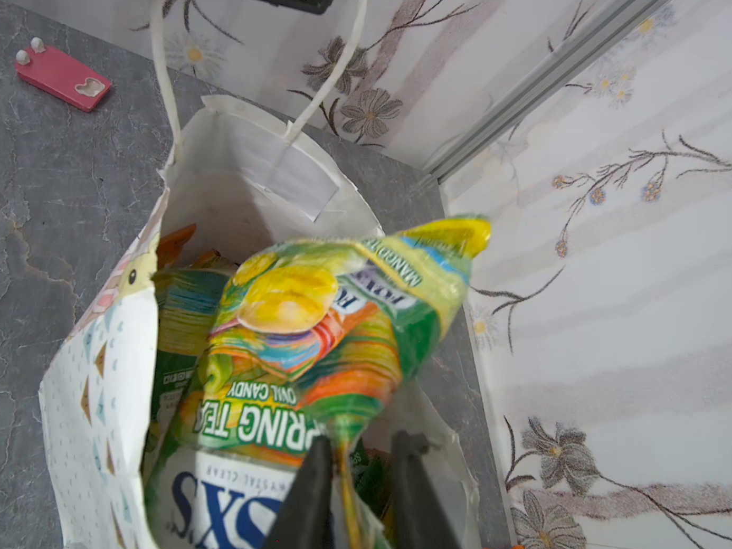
The scene depth at the point at (521, 125) is 24.5 in.
Of the point at (422, 169) and the point at (574, 138), the one with the larger depth is the point at (422, 169).
Between the point at (511, 447) and the point at (610, 384), the one closer to the camera is the point at (610, 384).
The point at (12, 455) is at a depth of 10.7 in.
The segment joining the point at (521, 125) and the point at (574, 138) has a length of 4.0 in.
The camera is separated from the point at (731, 358) by 15.5 in.
The estimated distance from the point at (12, 455) to the point at (610, 384) is 24.4 in.
